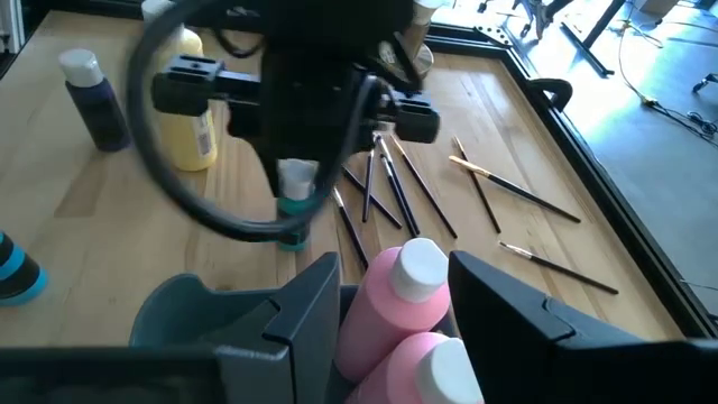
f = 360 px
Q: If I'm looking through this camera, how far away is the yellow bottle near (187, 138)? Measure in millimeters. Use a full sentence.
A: Along the camera's viewing axis, the yellow bottle near (187, 138) is 349 mm out.
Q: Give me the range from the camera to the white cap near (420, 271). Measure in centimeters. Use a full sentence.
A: The white cap near (420, 271) sits 17.6 cm from the camera.
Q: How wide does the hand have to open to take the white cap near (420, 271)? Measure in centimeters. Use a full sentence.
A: The white cap near (420, 271) has a width of 3.1 cm.
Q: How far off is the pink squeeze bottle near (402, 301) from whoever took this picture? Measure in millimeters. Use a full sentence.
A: The depth of the pink squeeze bottle near (402, 301) is 188 mm.
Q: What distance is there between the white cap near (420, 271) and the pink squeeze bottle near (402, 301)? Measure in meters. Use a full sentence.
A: distance from the white cap near (420, 271) to the pink squeeze bottle near (402, 301) is roughly 0.023 m
